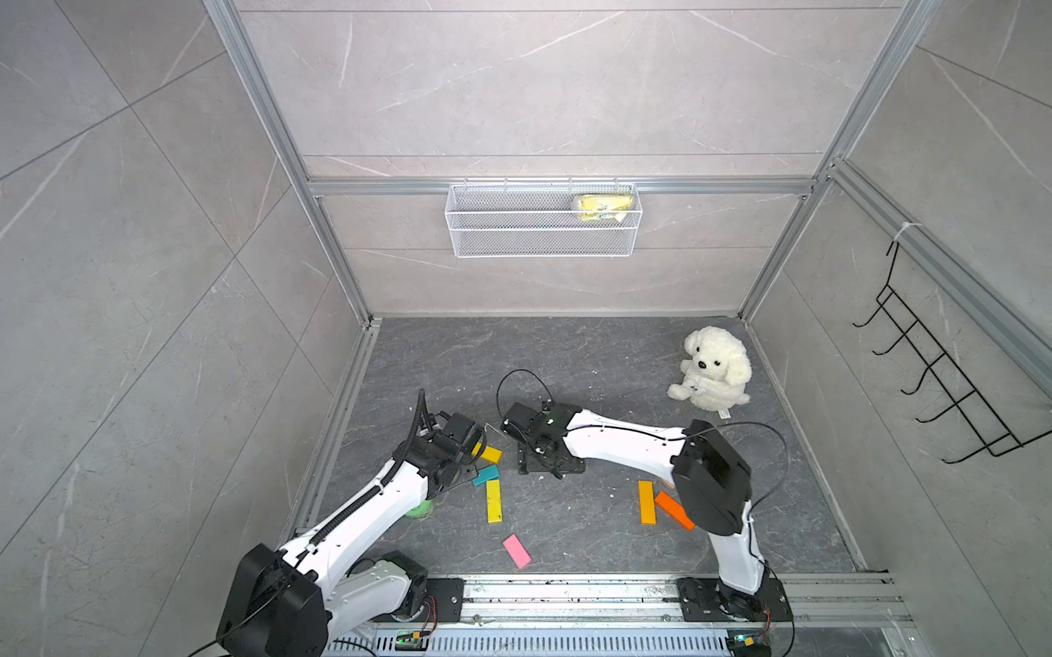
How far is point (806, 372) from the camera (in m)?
1.00
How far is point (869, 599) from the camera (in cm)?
76.4
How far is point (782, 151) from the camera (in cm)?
89.7
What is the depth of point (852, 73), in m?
0.78
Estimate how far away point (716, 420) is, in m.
1.01
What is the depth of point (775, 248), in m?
1.08
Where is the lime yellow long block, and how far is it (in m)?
(493, 497), 0.875 m
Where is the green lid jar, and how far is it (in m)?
(424, 507), 0.829 m
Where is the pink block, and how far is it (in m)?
(522, 558), 0.793 m
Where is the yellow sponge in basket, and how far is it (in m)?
(593, 207), 0.866 m
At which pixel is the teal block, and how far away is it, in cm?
(491, 473), 91.1 cm
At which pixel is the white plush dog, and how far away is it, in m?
(717, 375), 0.915 m
